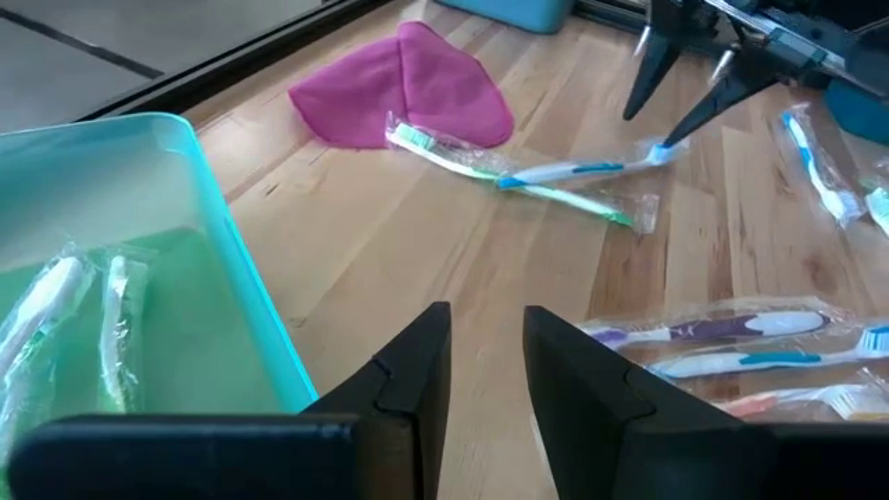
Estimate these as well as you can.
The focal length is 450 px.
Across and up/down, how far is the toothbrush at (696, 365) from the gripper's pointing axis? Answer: right: 12.3 cm, then down: 8.3 cm
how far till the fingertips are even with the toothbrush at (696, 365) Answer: 10.8 cm
